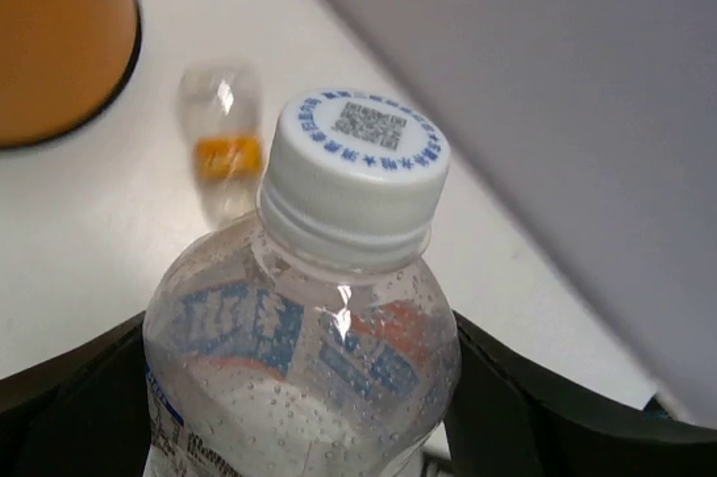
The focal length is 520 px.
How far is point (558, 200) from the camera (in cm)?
46.2
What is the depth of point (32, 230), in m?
0.403
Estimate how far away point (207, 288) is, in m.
0.092
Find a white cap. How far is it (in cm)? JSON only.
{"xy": [358, 166], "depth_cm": 7.8}
